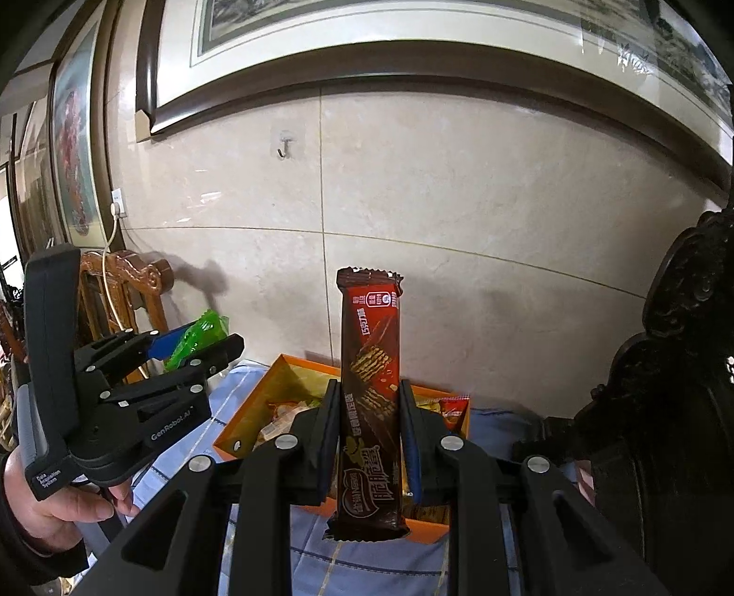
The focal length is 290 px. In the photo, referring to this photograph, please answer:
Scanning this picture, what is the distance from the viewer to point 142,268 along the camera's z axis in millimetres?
420

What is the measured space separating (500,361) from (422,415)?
0.385 m

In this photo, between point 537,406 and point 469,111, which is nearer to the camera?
point 469,111

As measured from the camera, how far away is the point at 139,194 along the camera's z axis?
0.506 metres

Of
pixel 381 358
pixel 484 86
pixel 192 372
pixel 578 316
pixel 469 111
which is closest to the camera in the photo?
pixel 381 358

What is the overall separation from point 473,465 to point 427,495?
1.4cm

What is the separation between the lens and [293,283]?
0.477m

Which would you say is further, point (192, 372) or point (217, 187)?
point (217, 187)

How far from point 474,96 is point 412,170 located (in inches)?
4.89

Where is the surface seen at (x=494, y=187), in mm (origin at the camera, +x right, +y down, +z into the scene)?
(151, -135, 305)

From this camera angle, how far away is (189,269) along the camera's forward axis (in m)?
0.561

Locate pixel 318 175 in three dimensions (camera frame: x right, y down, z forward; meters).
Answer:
(-0.066, -0.168, 0.369)

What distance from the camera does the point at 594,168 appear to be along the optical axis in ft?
0.794

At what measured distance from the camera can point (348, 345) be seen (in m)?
0.124

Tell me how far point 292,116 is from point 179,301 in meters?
0.549

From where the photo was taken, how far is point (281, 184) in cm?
39.3

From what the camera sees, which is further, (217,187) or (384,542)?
(217,187)

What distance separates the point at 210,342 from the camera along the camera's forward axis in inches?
6.93

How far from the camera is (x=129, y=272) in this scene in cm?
42.9

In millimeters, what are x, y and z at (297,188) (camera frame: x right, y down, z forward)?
(-100, -158, 389)

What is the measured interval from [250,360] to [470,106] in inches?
25.80

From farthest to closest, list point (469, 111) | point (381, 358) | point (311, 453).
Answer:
point (469, 111)
point (381, 358)
point (311, 453)

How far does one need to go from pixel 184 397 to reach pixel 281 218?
1.141 ft
